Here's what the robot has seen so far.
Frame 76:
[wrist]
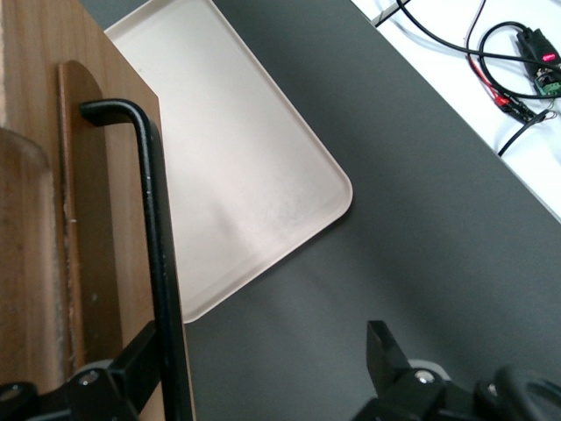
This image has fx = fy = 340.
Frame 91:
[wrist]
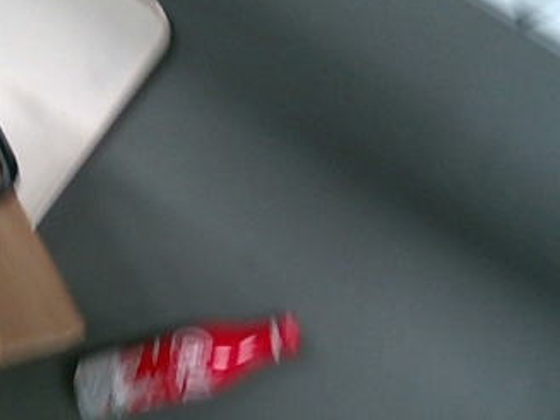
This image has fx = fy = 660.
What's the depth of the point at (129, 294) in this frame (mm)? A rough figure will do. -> 580 mm.
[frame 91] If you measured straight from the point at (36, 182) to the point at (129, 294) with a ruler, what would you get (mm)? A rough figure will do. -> 133 mm.
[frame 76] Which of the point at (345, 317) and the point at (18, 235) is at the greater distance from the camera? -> The point at (345, 317).
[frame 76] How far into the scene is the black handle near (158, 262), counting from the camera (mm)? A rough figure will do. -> 133 mm.
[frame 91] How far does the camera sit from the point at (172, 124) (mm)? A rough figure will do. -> 589 mm.
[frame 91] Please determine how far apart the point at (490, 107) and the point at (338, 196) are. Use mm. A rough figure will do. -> 152 mm.
